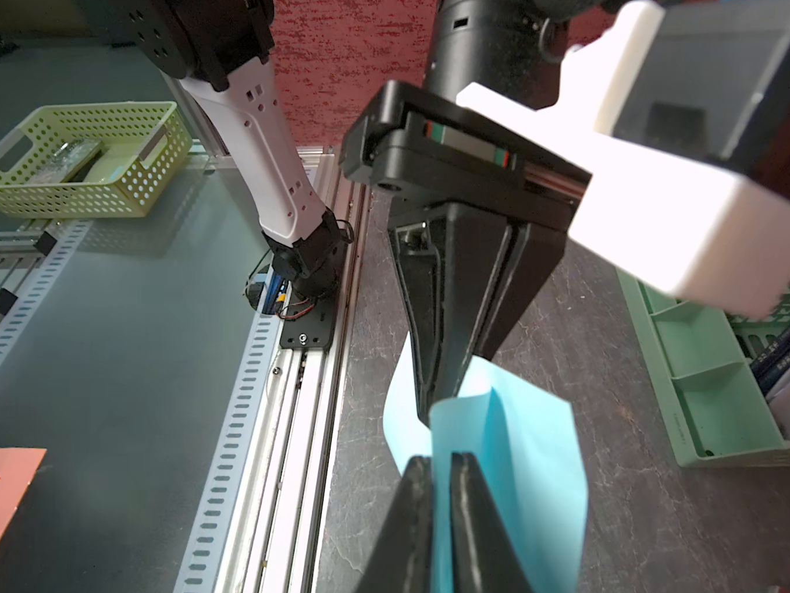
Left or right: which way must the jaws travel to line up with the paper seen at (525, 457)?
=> Right
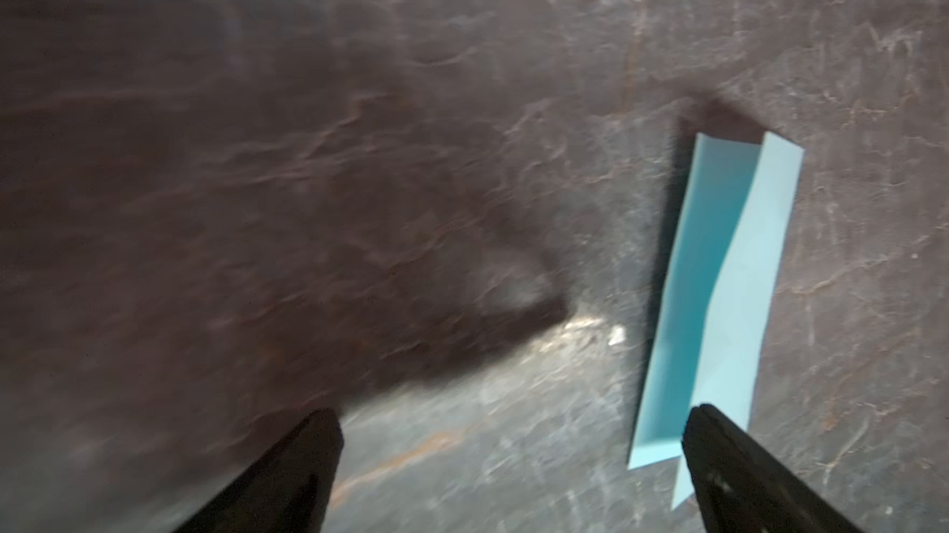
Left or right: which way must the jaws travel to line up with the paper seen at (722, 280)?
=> Right
